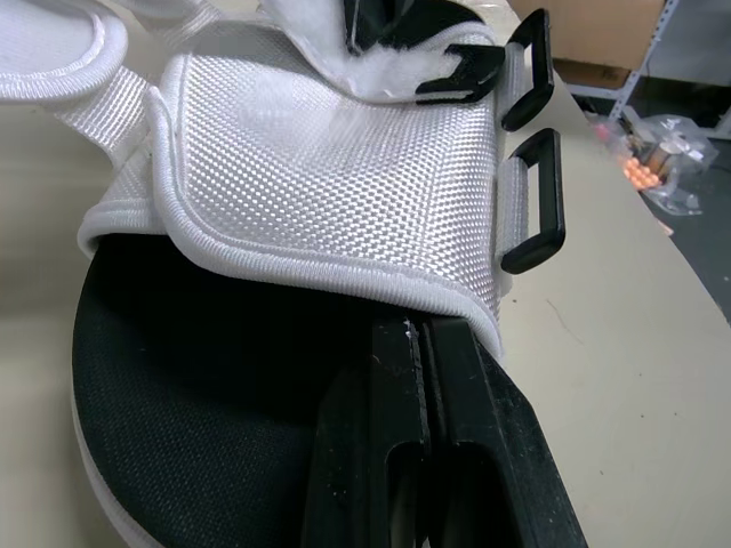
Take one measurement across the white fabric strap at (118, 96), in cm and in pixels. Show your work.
Real size: about 2.1 cm
Endpoints: (85, 135), (138, 74)
Apparent size = sqrt((138 - 85)^2 + (135 - 74)^2) = 81 px
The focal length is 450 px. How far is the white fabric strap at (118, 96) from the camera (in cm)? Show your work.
Depth = focal length * real size / apparent size = 450 * 2.1 / 81 = 11.7 cm
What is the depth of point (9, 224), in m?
0.129
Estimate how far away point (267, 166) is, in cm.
9.1
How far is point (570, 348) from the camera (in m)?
0.125
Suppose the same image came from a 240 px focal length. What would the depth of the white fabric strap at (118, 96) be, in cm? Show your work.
Depth = focal length * real size / apparent size = 240 * 2.1 / 81 = 6.2 cm
